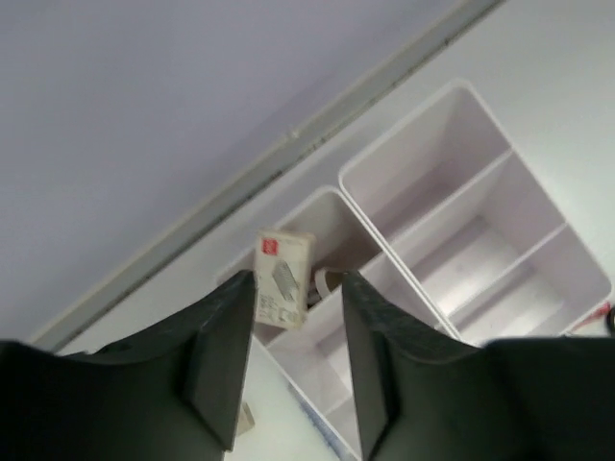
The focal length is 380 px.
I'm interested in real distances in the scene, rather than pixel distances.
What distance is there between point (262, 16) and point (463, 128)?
0.166 meters

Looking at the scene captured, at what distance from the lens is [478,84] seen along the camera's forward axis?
35.1 centimetres

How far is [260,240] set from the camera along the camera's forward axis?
20.7cm

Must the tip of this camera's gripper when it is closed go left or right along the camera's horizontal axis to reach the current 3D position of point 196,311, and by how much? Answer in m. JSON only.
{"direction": "left", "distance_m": 0.024}

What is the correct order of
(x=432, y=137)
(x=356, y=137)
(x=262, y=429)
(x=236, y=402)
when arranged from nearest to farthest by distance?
(x=236, y=402), (x=432, y=137), (x=262, y=429), (x=356, y=137)

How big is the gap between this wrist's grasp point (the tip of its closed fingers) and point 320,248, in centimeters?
12.5

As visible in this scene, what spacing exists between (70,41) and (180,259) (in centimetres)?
22.0

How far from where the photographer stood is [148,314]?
379 millimetres

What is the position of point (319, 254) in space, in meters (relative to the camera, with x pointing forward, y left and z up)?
(0.285, -0.007, -0.014)

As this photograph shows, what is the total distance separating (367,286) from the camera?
120 millimetres

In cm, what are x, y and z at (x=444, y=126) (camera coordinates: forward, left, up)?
(24.4, -8.8, 7.2)

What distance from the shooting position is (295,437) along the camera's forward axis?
31.2cm

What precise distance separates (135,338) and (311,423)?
0.270 m

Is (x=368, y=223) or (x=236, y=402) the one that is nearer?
(x=236, y=402)

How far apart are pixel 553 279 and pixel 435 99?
16.6 centimetres

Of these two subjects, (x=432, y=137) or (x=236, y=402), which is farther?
(x=432, y=137)

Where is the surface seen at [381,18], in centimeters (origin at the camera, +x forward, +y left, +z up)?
(34.7, -6.6, 20.2)

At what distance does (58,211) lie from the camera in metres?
0.309

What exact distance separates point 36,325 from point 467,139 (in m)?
0.470

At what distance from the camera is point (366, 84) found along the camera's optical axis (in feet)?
1.298

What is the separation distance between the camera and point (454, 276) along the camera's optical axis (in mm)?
308

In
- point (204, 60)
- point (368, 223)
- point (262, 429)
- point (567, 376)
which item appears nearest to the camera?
point (567, 376)

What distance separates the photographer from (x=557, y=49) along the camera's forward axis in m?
0.339

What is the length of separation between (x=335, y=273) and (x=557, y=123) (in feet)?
0.768

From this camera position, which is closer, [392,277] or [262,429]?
[392,277]

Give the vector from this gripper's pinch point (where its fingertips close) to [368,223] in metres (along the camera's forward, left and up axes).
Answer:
(0.067, -0.039, 0.023)

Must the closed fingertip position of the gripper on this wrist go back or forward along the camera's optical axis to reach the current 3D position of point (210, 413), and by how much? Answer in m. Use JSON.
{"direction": "back", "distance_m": 0.064}
